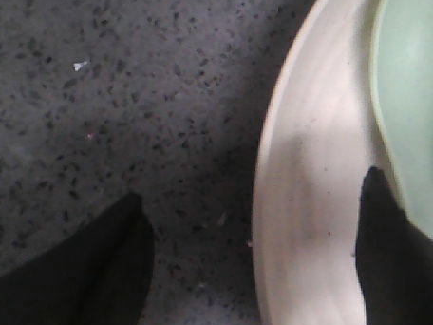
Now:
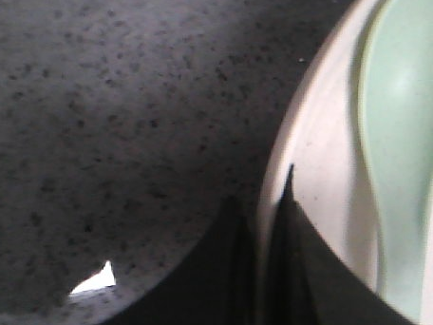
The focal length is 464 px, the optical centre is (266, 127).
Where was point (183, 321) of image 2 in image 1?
on the gripper
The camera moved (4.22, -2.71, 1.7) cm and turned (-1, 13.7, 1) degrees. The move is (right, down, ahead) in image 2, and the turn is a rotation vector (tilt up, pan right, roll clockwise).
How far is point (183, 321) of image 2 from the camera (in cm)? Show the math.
Same point in image 1: it moves with the camera, so can't triangulate
Depth ~ 6.6 cm
